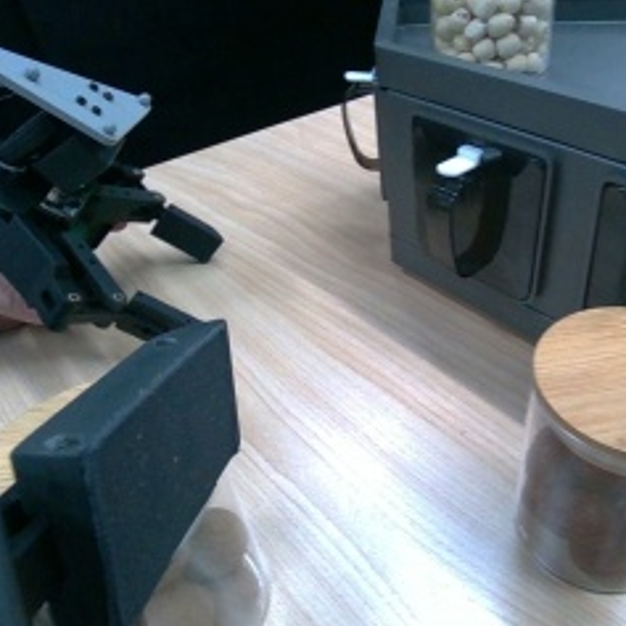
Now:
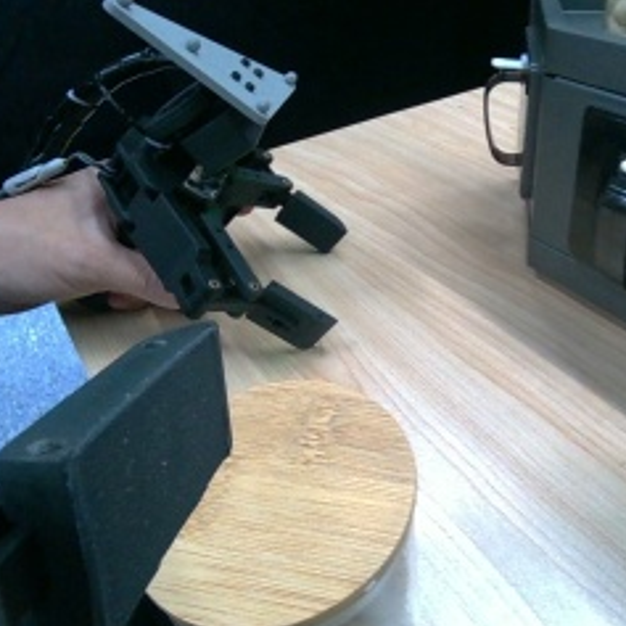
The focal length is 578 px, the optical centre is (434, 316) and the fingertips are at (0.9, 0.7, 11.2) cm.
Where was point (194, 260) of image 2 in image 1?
[51, 276]
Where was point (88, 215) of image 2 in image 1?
out of view
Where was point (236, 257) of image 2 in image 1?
[99, 271]
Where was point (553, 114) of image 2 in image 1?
[390, 123]
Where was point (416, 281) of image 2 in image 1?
[289, 283]
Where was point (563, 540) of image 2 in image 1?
[404, 502]
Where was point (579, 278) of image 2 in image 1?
[431, 270]
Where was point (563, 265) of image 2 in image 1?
[418, 259]
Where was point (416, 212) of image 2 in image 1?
[295, 219]
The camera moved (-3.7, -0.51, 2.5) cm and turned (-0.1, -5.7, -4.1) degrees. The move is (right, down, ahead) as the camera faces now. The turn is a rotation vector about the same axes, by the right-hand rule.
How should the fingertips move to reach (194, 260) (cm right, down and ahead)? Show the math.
Same point in image 1: (51, 276)
Lens distortion: small
With the camera's turn undone = (51, 276) rotated by (0.1, 5.7, 4.1) degrees = (132, 254)
Shift in x = 132 − 194 = -62 px
Pixels from centre = 132 − 434 = -302 px
Depth = (focal length × move right − pixels from centre × move ahead) ÷ shift = (578 × (-3.7) − (-302) × 2.5) ÷ (-62) = (-2138.6 − (-755)) ÷ (-62) = -1383.6 ÷ (-62) = 22.3 cm
Right of the camera = (x − centre x) × depth ÷ focal length = (194 − 434) × 22.3 ÷ 578 = -9.3 cm
Down from the camera = (y − centre y) × depth ÷ focal length = (260 − 316) × 22.3 ÷ 578 = -2.2 cm
Offset = (right, down, depth) − fingertips = (-9.3, -2.2, 22.3) − (0.9, 0.7, 11.2) = (-10.2, -2.9, 11.1) cm
Between the fingers? no
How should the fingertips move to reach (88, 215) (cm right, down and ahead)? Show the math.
Same point in image 1: out of view, so can't triangulate
Estimated depth ≈ 23.8 cm
Right of the camera ≈ -14.4 cm
Down from the camera ≈ -4.2 cm
Offset = (right, down, depth) − fingertips = (-14.4, -4.2, 23.8) − (0.9, 0.7, 11.2) = (-15.3, -4.9, 12.6) cm
Between the fingers? no
